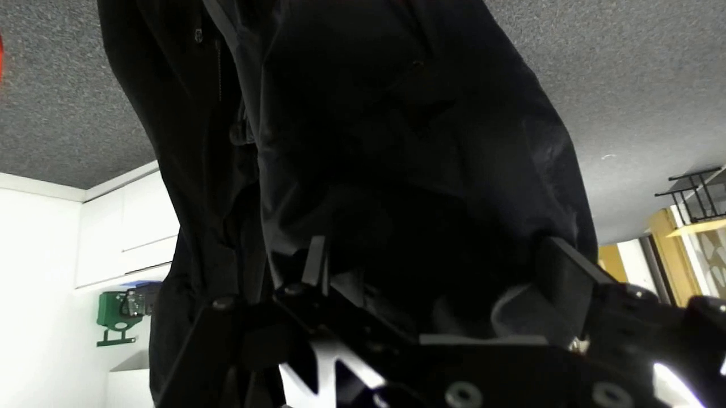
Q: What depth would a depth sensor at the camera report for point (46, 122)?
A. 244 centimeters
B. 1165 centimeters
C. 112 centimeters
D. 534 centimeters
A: A
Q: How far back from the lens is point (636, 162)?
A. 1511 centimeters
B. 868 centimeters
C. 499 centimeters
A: C
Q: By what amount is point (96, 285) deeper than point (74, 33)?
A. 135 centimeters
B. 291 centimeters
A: A
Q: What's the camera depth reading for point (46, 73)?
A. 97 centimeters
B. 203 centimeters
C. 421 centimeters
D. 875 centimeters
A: B
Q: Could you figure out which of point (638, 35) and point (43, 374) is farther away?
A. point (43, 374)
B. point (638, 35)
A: A
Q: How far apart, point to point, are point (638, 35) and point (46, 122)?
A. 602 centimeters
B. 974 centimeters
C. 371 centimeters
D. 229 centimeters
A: C
